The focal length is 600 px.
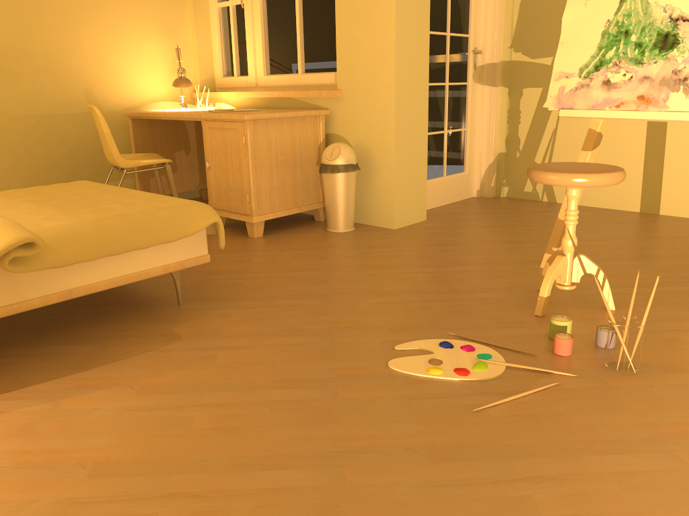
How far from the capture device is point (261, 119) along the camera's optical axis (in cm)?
347

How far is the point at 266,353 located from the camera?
2012 mm

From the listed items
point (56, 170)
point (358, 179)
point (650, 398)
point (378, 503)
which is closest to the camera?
point (378, 503)

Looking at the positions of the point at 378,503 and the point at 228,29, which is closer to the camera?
the point at 378,503

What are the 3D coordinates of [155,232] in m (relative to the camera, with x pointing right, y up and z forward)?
(-0.70, 0.10, 2.22)

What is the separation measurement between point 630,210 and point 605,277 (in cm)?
204

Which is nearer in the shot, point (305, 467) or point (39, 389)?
point (305, 467)

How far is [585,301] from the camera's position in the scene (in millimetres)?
2428

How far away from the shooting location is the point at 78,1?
3993mm

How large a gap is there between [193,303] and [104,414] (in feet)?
2.90

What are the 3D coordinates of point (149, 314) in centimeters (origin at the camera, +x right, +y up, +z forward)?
(-78, -23, 239)

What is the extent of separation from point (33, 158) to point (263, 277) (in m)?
2.16

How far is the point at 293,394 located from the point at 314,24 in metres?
2.98

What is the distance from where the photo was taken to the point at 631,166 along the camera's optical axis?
4007mm

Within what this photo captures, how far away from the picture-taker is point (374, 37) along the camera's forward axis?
3.49m

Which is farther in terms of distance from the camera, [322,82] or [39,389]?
[322,82]

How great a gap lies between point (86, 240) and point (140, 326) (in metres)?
0.41

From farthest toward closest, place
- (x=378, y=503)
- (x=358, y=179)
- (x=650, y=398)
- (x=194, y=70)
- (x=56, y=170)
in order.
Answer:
(x=194, y=70), (x=56, y=170), (x=358, y=179), (x=650, y=398), (x=378, y=503)

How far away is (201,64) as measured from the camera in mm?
4702

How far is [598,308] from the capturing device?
235 centimetres

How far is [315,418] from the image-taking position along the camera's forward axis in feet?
5.30

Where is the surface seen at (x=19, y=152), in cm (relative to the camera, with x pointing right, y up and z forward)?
(-212, 69, 388)

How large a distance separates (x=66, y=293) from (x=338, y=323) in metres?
0.96
